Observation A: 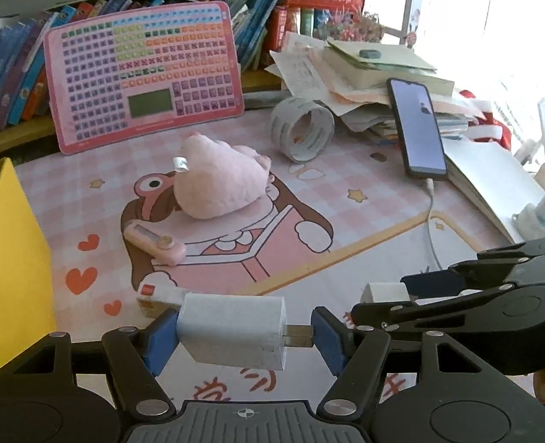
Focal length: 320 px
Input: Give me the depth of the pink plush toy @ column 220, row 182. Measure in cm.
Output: 29.1
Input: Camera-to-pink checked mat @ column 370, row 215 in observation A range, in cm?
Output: 35.9
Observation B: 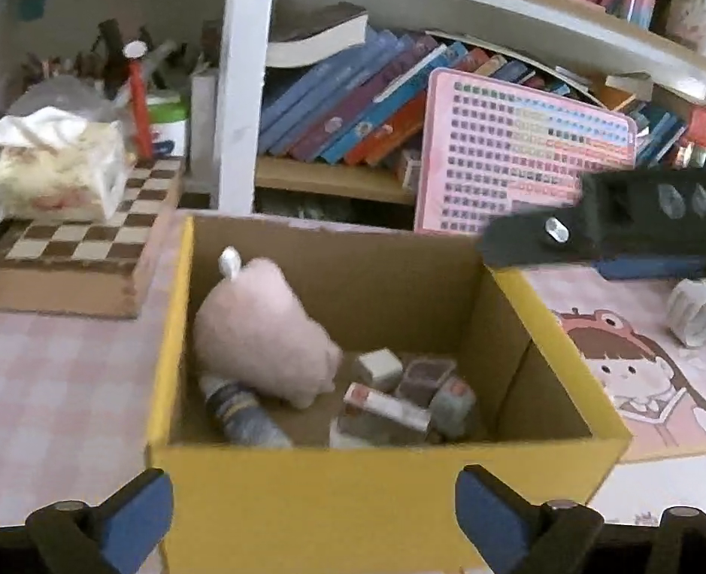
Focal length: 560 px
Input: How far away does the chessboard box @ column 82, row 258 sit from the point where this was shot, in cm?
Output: 43.7
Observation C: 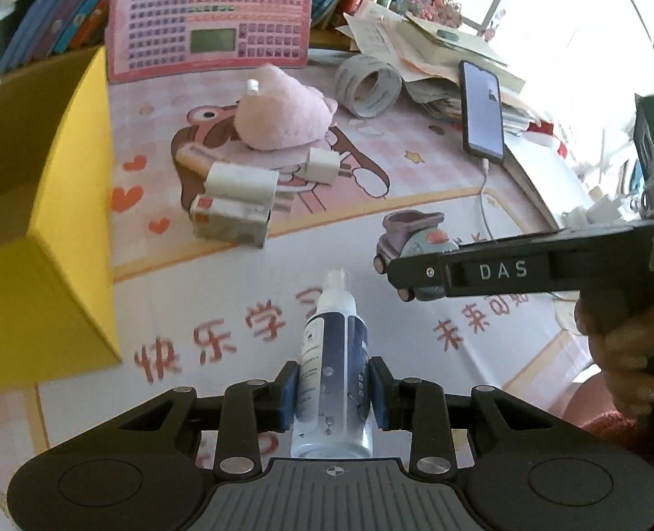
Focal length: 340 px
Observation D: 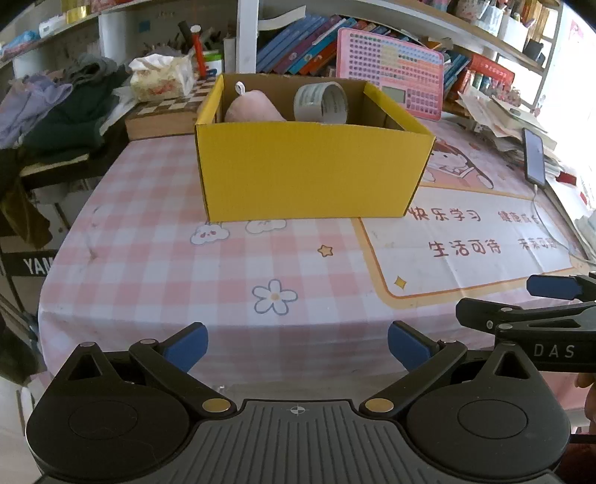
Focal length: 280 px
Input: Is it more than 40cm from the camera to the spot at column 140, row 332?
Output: No
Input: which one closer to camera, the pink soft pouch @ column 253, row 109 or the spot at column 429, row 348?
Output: spot at column 429, row 348
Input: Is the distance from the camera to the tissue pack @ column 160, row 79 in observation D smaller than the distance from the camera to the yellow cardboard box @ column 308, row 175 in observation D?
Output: No
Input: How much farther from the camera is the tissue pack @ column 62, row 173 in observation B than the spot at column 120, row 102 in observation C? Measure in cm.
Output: 11.5
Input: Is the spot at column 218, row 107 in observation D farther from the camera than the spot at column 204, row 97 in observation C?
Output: No
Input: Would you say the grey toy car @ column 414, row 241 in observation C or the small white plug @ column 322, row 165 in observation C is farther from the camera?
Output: small white plug
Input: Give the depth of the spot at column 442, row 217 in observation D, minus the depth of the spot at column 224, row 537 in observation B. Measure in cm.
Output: 10.5
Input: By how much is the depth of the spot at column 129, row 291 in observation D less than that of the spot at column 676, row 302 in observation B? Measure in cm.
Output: 35.2
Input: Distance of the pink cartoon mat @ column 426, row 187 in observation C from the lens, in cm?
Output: 35.5
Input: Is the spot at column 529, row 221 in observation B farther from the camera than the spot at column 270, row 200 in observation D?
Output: No
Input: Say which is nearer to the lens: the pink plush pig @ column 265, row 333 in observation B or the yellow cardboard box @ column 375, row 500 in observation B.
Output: yellow cardboard box
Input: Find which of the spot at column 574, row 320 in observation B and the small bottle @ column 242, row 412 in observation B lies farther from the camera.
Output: spot at column 574, row 320 in observation B
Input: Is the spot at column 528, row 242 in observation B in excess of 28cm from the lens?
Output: No
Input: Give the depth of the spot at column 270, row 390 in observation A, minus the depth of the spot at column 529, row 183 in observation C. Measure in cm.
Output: -21.1
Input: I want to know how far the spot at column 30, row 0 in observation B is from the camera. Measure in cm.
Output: 72.2
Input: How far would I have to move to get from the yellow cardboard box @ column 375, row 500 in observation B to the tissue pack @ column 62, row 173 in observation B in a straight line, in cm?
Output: 39.2
